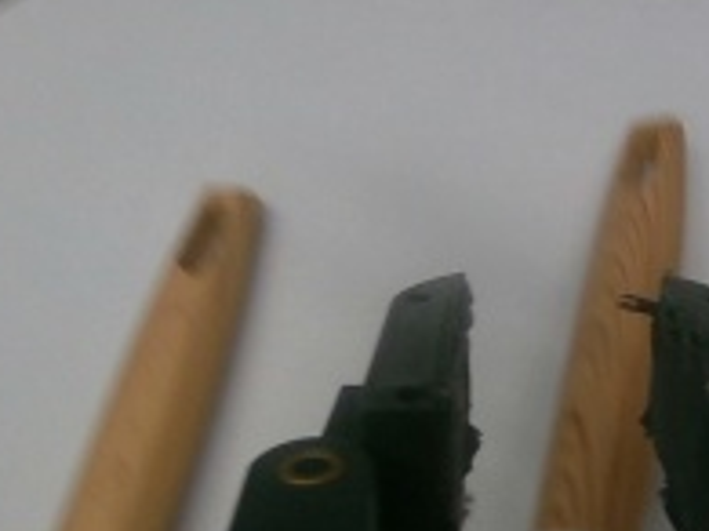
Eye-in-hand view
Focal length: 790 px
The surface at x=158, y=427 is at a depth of 18 cm.
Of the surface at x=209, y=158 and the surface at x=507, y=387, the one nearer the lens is the surface at x=507, y=387.
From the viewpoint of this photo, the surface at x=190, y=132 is 25 cm away.
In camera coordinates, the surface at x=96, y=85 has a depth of 26 cm.
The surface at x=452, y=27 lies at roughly 25 cm from the camera.
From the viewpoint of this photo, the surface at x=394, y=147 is 23 cm away.
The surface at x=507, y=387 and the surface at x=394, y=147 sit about 8 cm from each other.
